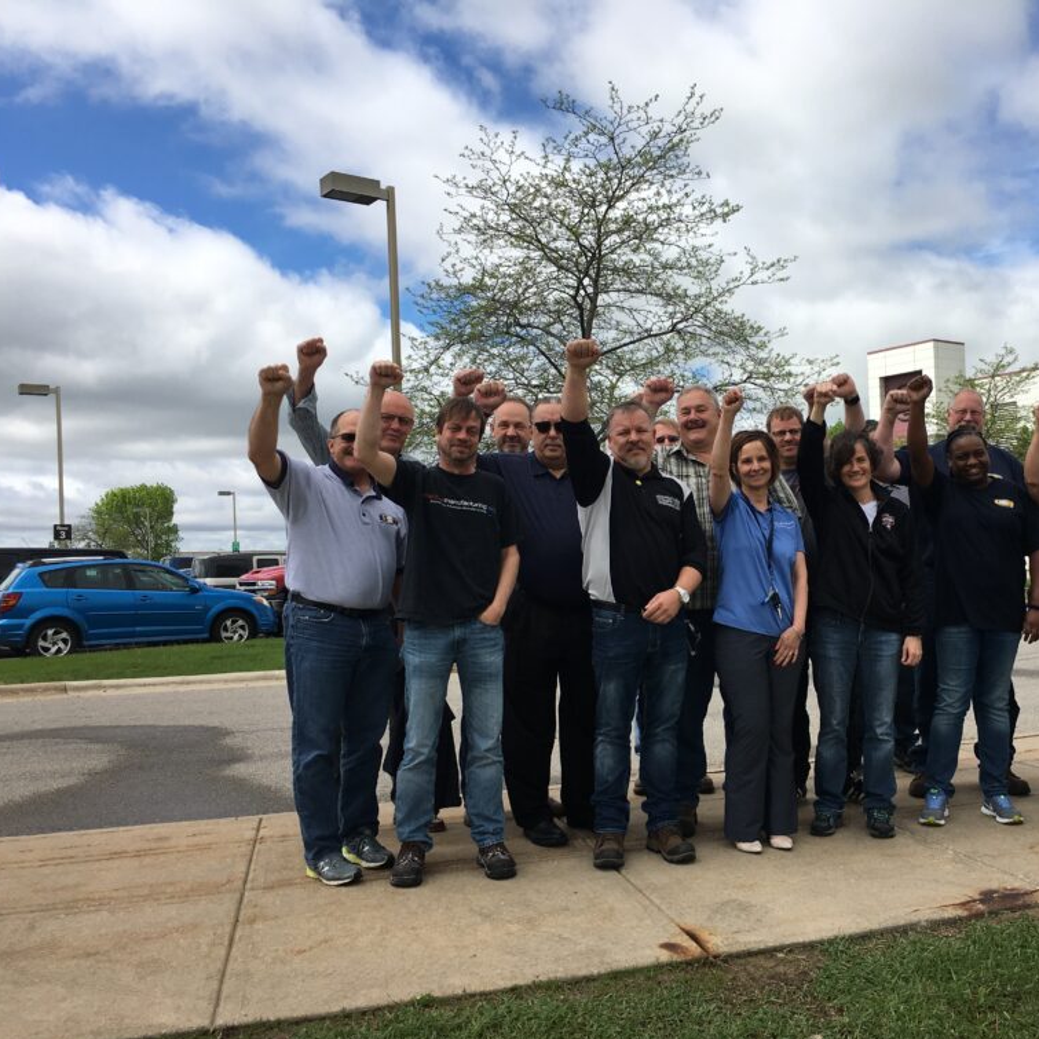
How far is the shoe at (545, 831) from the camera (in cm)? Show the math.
Edges: (522, 833), (567, 833)
Physical size across the line of sight ≈ 18.6 cm
Size in the image = 567 - 522 = 45 px
Focal length ≈ 1180 px
Depth = focal length × physical size / size in the image = 1180 × 18.6 / 45 = 487.7 cm
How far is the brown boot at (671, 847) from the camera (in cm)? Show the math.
Edges: (646, 846), (694, 846)
Physical size across the line of sight ≈ 19.1 cm
Size in the image = 694 - 646 = 48 px
Depth = focal length × physical size / size in the image = 1180 × 19.1 / 48 = 469.5 cm
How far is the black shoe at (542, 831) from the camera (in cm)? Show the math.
Edges: (522, 833), (568, 833)
Physical size across the line of sight ≈ 18.9 cm
Size in the image = 568 - 522 = 46 px
Depth = focal length × physical size / size in the image = 1180 × 18.9 / 46 = 484.8 cm
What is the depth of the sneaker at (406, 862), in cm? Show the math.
Edges: (408, 842), (408, 888)
Physical size across the line of sight ≈ 17.8 cm
Size in the image = 888 - 842 = 46 px
Depth = focal length × physical size / size in the image = 1180 × 17.8 / 46 = 456.6 cm
